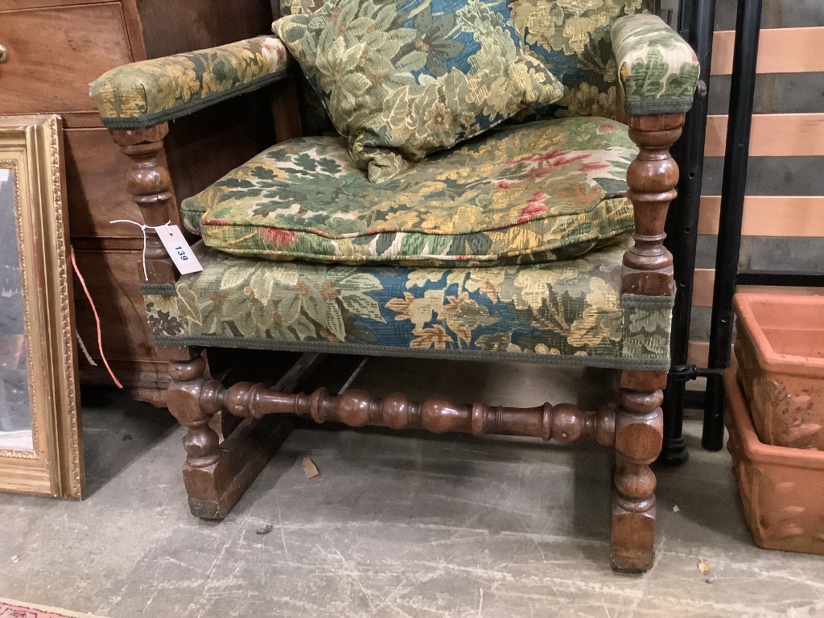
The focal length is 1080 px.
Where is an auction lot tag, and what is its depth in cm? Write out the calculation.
Location: (178, 249)
Endpoints: (162, 225), (195, 272)
Apparent size = sqrt((195 - 162)^2 + (272 - 225)^2) = 57 px
Actual size ≈ 7.0 cm
Distance = focal length * actual size / apparent size = 1080 * 7.0 / 57 = 132.6 cm
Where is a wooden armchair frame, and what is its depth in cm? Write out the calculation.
Location: (437, 415)
Endpoints: (169, 366), (663, 374)
Apparent size = sqrt((663 - 169)^2 + (374 - 366)^2) = 494 px
Actual size ≈ 59.7 cm
Distance = focal length * actual size / apparent size = 1080 * 59.7 / 494 = 130.5 cm
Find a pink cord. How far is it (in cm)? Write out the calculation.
Location: (97, 320)
Endpoints: (71, 249), (117, 386)
Apparent size = sqrt((117 - 71)^2 + (386 - 249)^2) = 145 px
Actual size ≈ 20.3 cm
Distance = focal length * actual size / apparent size = 1080 * 20.3 / 145 = 151.2 cm
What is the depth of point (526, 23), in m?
1.546
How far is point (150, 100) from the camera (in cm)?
124.4
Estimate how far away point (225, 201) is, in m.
1.326
